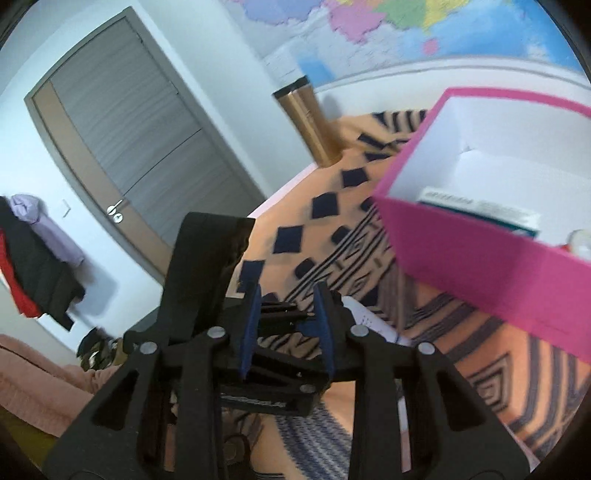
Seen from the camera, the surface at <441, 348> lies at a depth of 134 millimetres.
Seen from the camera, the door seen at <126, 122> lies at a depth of 921 millimetres.
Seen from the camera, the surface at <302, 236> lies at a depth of 333 millimetres.
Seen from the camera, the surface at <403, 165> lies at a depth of 169 millimetres.
